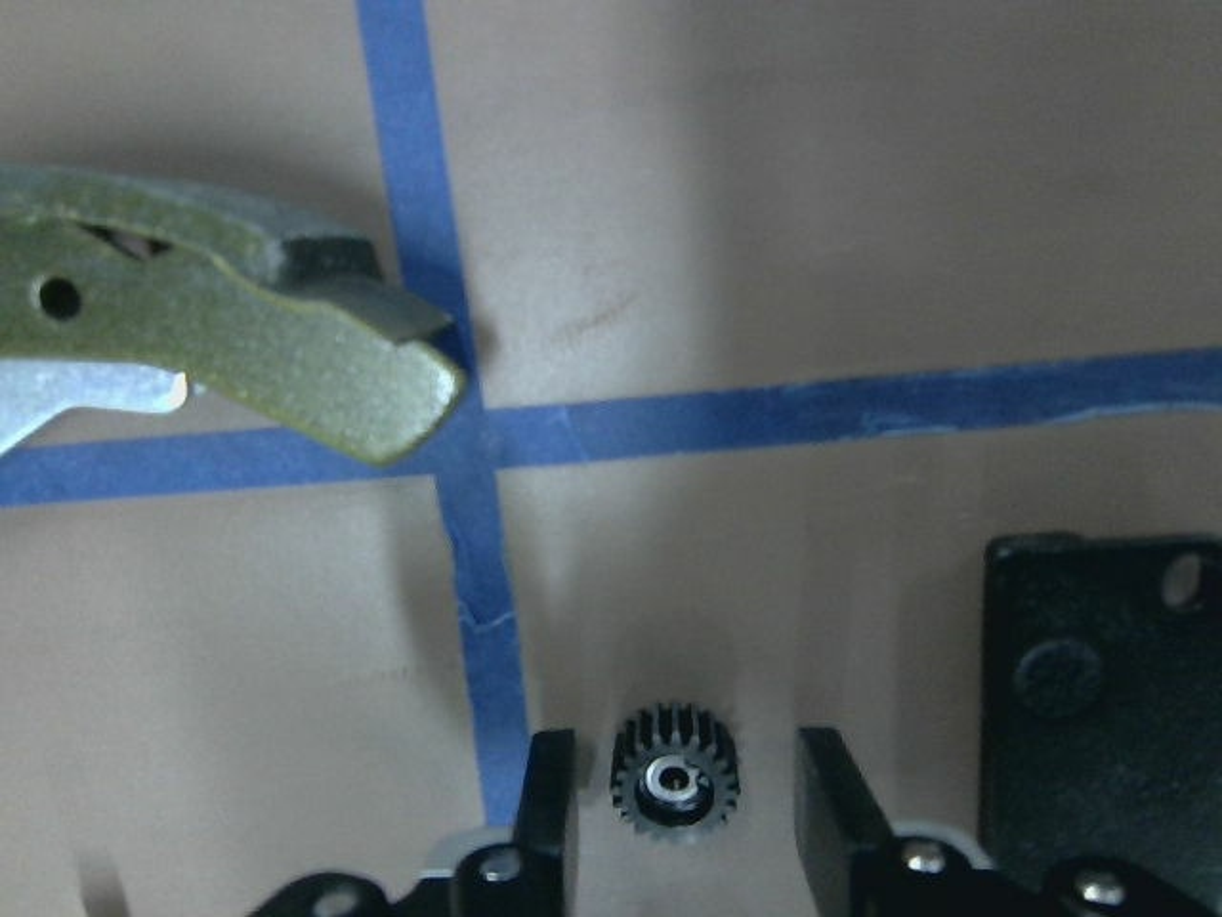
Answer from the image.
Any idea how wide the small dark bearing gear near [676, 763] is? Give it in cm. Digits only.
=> 2.1
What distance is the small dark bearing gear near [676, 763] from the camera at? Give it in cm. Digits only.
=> 15.2
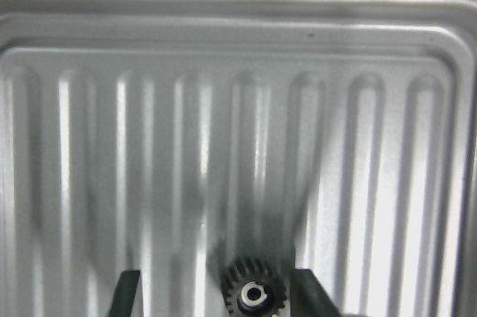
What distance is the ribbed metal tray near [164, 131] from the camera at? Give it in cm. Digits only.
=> 15.1
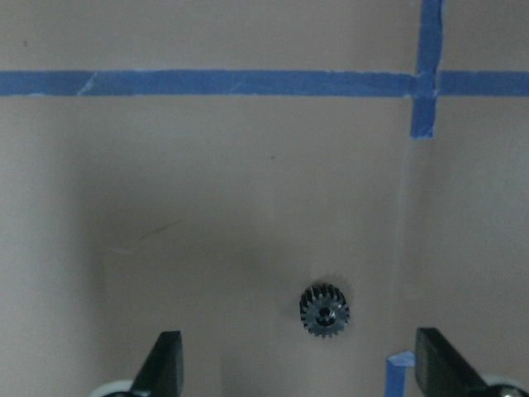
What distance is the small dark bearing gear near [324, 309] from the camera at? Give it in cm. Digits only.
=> 17.1
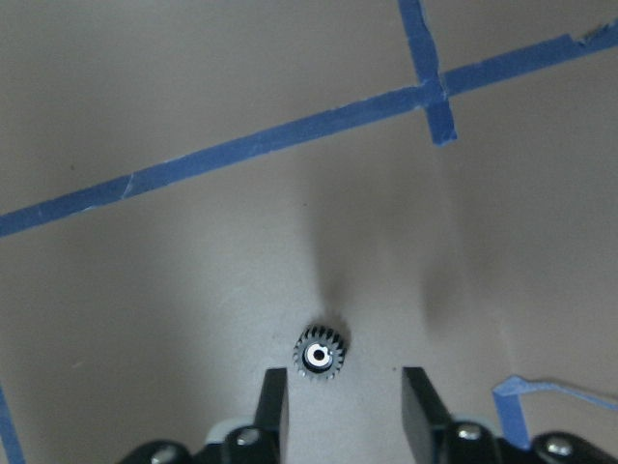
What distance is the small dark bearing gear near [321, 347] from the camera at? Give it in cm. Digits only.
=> 19.1
